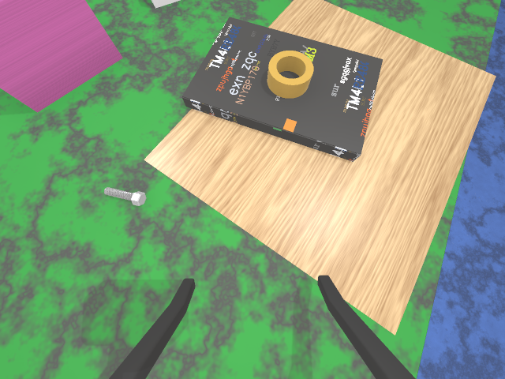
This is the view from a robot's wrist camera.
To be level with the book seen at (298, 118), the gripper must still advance 3.8 inches.
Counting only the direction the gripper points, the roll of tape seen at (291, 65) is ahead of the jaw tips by 5.1 inches.
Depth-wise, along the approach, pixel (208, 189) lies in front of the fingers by 2.6 inches.
